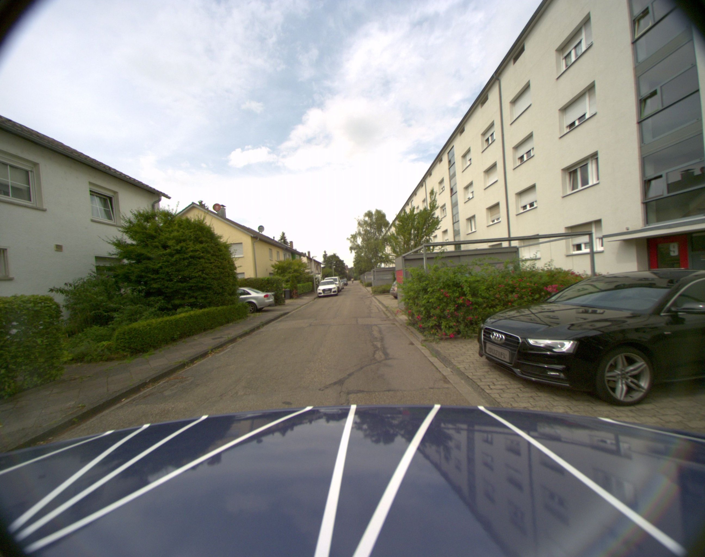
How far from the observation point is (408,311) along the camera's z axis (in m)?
6.76

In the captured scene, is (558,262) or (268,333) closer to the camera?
(268,333)

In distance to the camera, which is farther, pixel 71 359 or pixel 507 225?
pixel 507 225

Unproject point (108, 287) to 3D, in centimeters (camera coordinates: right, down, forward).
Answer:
(-695, 19, 701)

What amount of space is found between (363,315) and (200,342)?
611cm

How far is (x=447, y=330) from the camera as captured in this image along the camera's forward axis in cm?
573

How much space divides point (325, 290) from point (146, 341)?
55.0ft

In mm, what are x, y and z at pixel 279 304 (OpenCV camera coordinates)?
(-5044, 1586, 16766)

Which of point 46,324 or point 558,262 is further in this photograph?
point 558,262

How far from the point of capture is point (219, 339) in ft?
25.4

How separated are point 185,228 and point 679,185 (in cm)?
1761

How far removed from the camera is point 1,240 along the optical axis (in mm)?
6466

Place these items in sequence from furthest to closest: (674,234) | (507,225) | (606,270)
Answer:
1. (507,225)
2. (606,270)
3. (674,234)

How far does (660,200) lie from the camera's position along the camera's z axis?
8.92 metres

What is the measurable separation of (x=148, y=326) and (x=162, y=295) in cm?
189

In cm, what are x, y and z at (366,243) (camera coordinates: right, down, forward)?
(247, -758, 5003)

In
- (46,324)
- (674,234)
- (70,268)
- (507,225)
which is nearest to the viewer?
(46,324)

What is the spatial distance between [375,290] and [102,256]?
1700 centimetres

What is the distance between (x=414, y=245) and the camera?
2182 centimetres

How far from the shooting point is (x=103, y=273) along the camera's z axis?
30.4ft

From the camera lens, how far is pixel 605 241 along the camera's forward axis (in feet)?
30.4

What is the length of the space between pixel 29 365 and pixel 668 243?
16325 mm

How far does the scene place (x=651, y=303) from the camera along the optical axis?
388 cm
